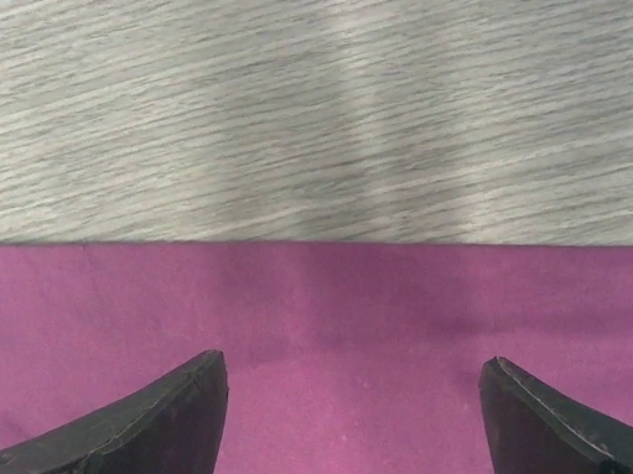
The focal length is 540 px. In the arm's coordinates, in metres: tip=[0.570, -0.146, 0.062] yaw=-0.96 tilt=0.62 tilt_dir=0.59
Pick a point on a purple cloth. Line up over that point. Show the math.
Purple cloth: pixel (3, 337)
Spot straight below the gripper: (352, 324)
Error right in the picture ≈ -0.126 m
Error up in the picture ≈ -0.005 m
Picture right, in the arm's axes = (cos(yaw), sin(yaw)) = (cos(-0.96), sin(-0.96)) = (0.574, -0.819)
Picture up, in the arm's axes = (-sin(yaw), cos(yaw)) = (0.819, 0.574)
Move = error right × picture right + error up × picture up = -0.126 × (0.574, -0.819) + (-0.005) × (0.819, 0.574) = (-0.076, 0.100) m
Goal = tip + move = (0.570, -0.146) + (-0.076, 0.100) = (0.494, -0.046) m
Distance to move = √((-0.076)² + 0.100²) = 0.126 m
Already lined up (within 0.02 m)? 0.126 ≥ 0.02, so no
